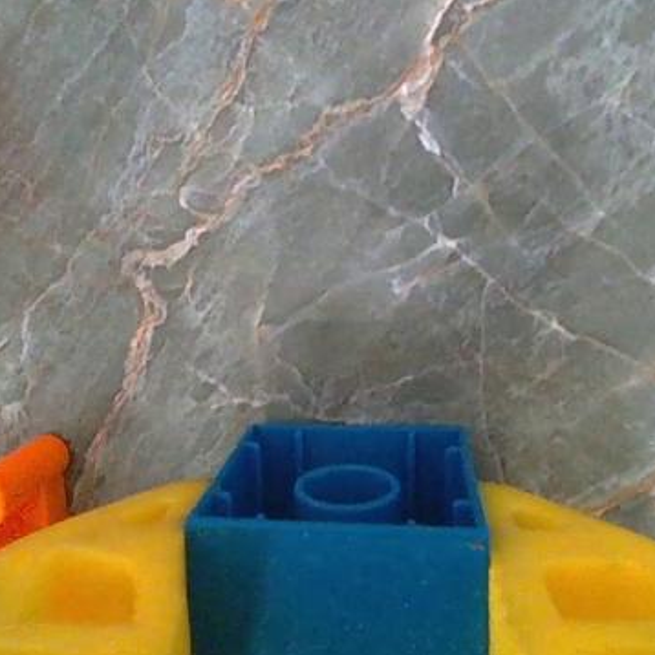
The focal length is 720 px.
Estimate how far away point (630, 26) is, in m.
0.09
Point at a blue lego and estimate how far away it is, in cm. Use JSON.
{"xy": [335, 540], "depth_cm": 7.1}
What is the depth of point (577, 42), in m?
0.10
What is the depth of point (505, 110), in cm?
9.7
